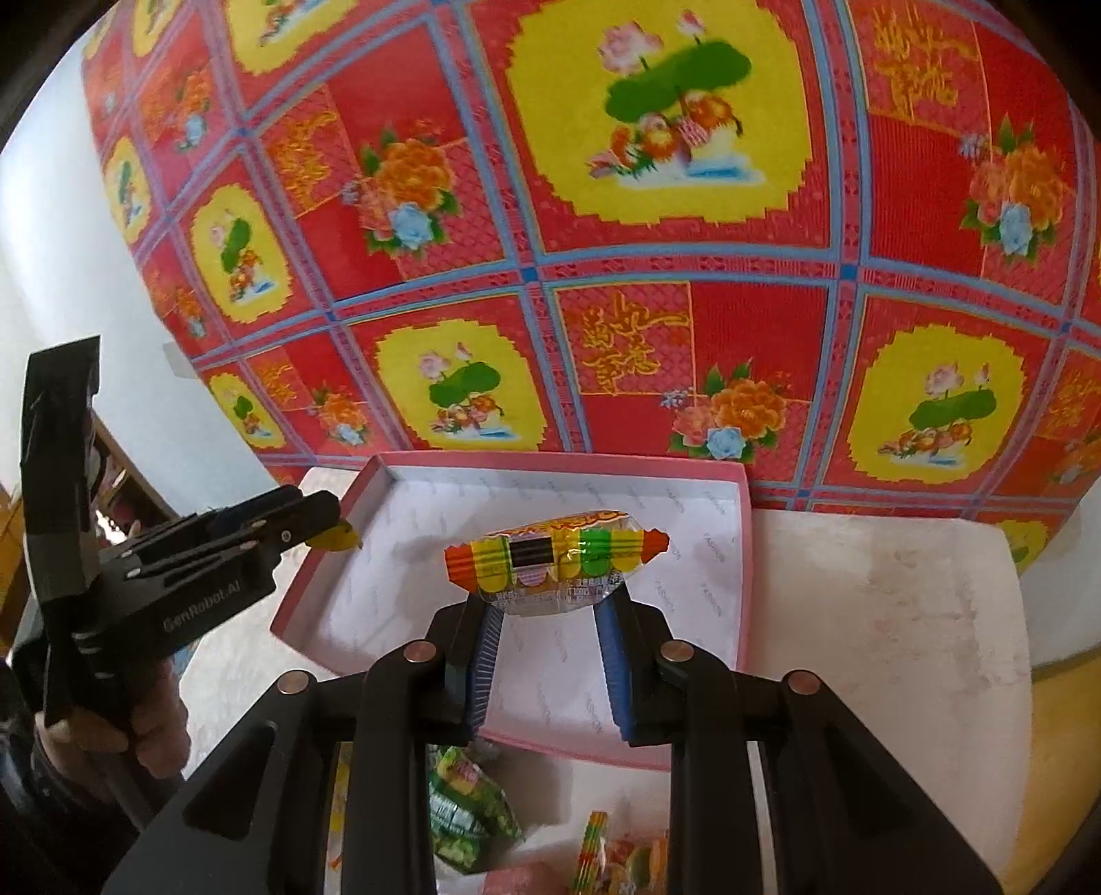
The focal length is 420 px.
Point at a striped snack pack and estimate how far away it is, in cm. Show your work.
Location: (563, 564)
Edge pixels: (461, 586), (668, 541)
Apparent span = sqrt((668 - 461)**2 + (586 - 541)**2) = 212 px
True span ~ 5.1 cm
Depth = focal length * true span / apparent span = 420 * 5.1 / 212 = 10.1 cm
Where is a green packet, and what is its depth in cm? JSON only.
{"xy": [468, 806], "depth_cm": 12.9}
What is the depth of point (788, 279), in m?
0.149
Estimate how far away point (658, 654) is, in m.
0.076
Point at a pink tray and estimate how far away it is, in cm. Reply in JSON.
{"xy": [349, 607], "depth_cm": 26.2}
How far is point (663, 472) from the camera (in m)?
0.257
